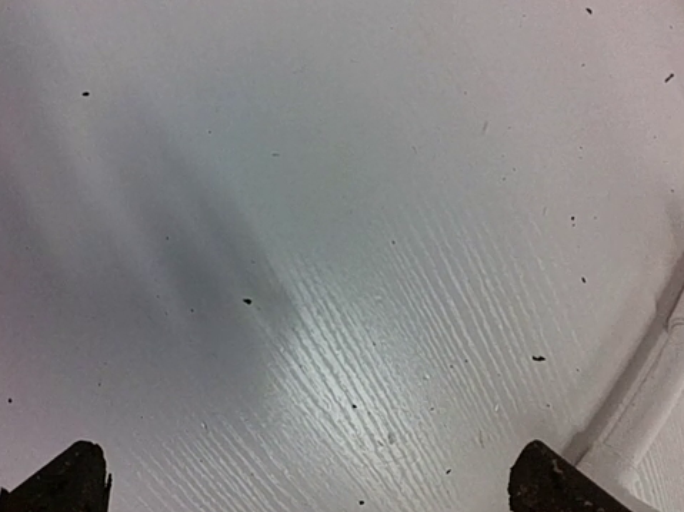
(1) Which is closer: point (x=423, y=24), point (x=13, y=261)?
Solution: point (x=13, y=261)
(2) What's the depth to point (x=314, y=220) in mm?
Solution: 181
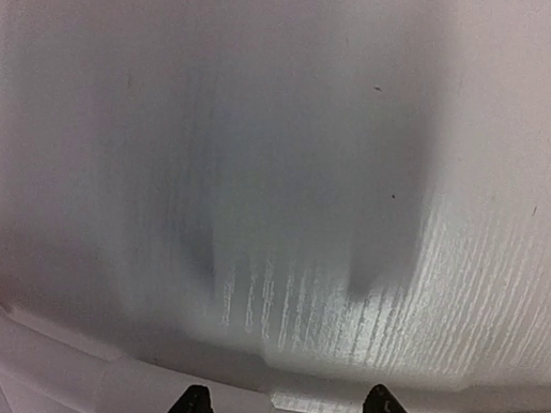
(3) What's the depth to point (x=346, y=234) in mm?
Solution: 110
